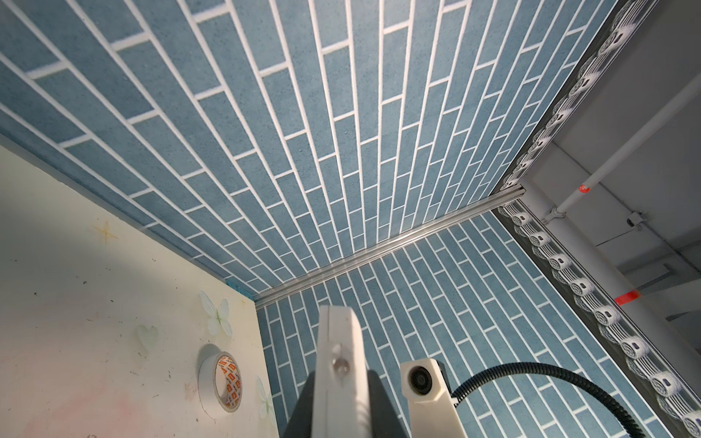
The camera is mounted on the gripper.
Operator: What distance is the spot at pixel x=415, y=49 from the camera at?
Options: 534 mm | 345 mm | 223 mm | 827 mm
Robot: 345 mm
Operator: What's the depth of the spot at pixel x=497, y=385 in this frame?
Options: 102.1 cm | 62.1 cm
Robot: 62.1 cm
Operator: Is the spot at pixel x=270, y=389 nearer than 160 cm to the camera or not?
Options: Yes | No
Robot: Yes
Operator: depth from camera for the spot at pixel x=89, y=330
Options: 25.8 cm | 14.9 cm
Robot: 25.8 cm
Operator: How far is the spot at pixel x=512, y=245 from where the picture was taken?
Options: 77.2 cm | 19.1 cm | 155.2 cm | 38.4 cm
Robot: 77.2 cm
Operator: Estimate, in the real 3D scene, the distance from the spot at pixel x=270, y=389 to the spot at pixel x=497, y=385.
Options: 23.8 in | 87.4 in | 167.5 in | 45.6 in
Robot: 23.8 in
